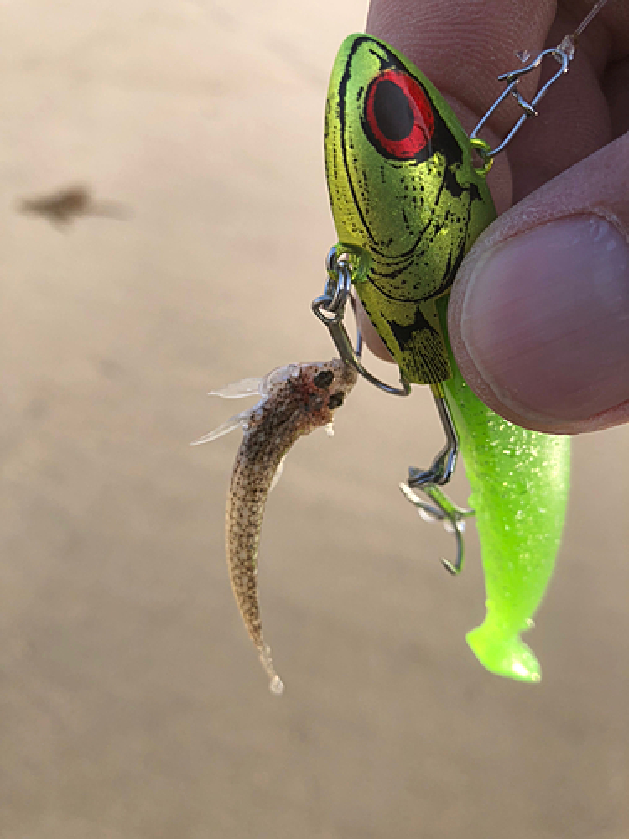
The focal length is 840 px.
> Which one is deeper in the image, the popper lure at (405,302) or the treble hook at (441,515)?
the treble hook
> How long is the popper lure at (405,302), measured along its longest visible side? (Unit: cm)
about 5.6 cm
